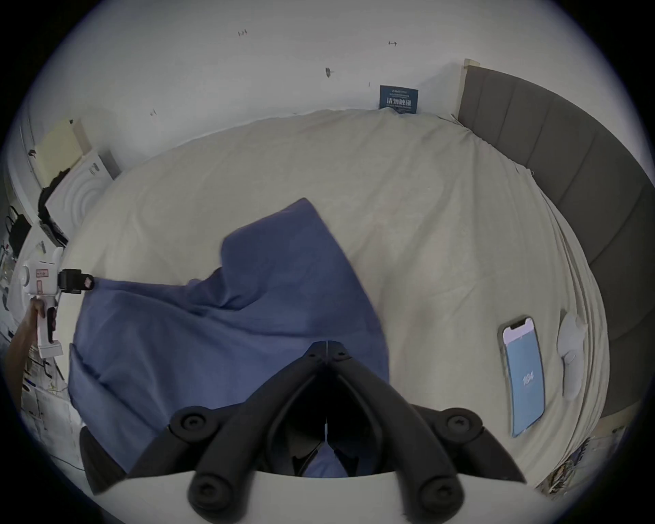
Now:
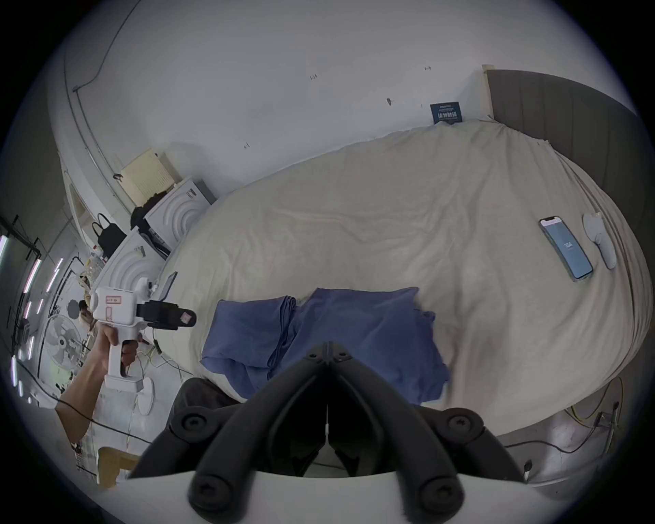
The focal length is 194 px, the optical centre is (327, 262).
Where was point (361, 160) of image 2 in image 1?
[254, 146]
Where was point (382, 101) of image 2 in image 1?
[319, 71]
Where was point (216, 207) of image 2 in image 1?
[111, 189]
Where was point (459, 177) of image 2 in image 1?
[384, 206]
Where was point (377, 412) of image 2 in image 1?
on the gripper
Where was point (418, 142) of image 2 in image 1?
[343, 129]
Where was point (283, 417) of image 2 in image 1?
on the gripper
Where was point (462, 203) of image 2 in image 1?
[371, 275]
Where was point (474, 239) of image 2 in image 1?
hidden
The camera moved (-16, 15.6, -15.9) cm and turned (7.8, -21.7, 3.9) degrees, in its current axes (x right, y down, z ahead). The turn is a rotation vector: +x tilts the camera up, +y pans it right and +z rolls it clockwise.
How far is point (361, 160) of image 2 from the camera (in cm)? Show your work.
In image 1: (254, 146)
Lens distortion: too large to triangulate
Estimated depth ~ 67.1 cm
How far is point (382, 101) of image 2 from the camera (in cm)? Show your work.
In image 1: (319, 71)
Lens distortion: too large to triangulate
Estimated depth ~ 79.0 cm
